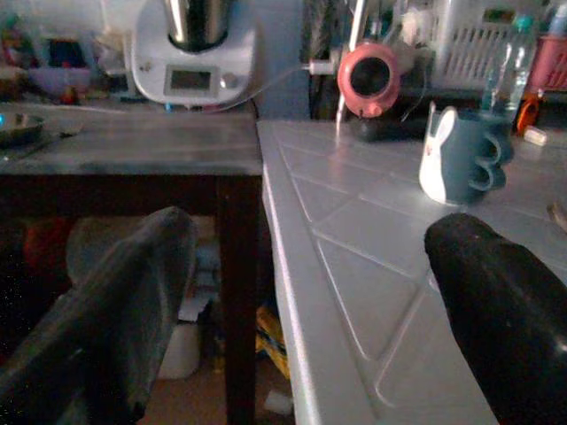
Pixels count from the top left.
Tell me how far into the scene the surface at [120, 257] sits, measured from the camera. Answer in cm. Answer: It's roughly 7.2 cm from the lens.
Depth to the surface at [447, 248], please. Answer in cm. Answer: Roughly 9.0 cm.
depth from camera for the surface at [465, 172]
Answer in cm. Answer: I'd say 34.4 cm.
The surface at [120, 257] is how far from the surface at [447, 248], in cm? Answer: Close to 7.6 cm.
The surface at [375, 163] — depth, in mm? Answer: About 493 mm from the camera.
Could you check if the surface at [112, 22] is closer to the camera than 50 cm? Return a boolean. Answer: false
